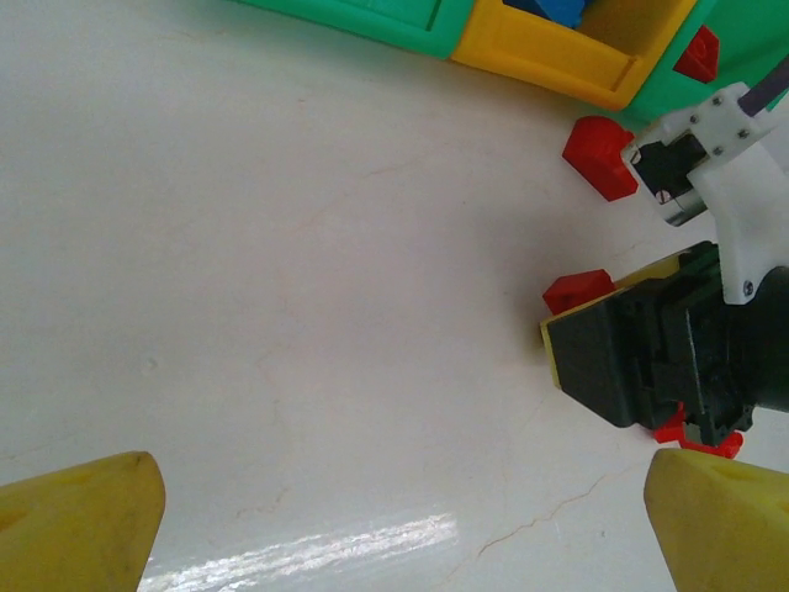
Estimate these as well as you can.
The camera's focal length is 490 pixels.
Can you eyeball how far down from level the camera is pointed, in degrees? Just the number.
62
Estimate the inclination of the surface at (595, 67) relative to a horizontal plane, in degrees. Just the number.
44
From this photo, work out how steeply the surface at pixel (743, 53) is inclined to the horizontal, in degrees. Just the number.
87
